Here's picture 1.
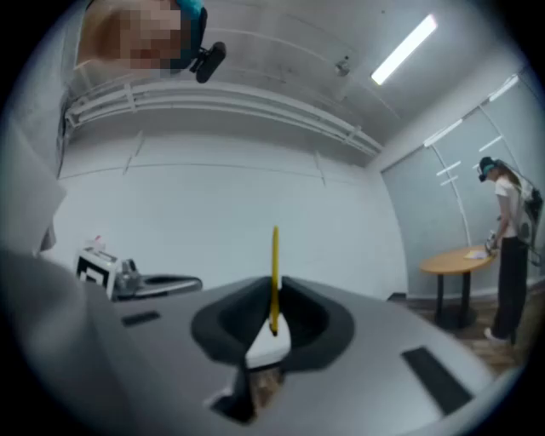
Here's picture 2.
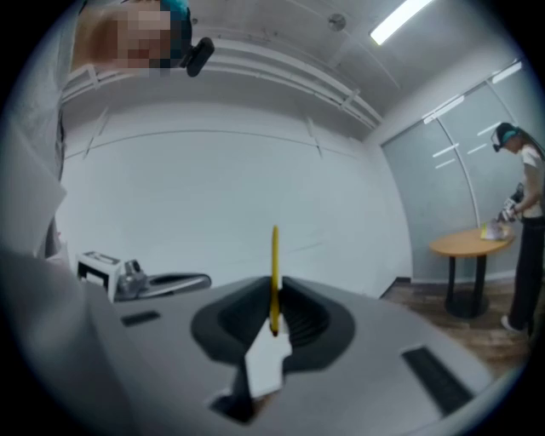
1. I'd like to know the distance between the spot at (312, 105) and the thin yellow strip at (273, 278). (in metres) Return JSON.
{"estimate_m": 2.5}
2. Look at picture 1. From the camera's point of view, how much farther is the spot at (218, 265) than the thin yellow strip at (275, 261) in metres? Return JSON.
{"estimate_m": 0.9}
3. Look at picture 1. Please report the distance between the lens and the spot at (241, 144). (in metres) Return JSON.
{"estimate_m": 1.5}
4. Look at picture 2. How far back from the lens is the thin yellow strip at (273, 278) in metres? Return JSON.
{"estimate_m": 0.1}
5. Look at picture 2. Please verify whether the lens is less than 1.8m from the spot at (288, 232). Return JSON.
{"estimate": true}
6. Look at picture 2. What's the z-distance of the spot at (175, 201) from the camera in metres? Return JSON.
{"estimate_m": 0.7}
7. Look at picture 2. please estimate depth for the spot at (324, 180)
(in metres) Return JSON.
{"estimate_m": 1.3}
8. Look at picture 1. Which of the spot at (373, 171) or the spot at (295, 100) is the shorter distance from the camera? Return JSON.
{"estimate": "spot at (295, 100)"}
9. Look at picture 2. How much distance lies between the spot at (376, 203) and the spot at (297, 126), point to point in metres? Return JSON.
{"estimate_m": 1.6}
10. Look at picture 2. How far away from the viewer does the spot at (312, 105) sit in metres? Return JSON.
{"estimate_m": 1.7}
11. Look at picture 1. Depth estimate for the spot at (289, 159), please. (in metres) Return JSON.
{"estimate_m": 1.7}
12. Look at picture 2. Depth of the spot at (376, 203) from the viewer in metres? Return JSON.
{"estimate_m": 1.6}
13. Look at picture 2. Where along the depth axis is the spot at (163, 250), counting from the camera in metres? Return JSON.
{"estimate_m": 0.6}
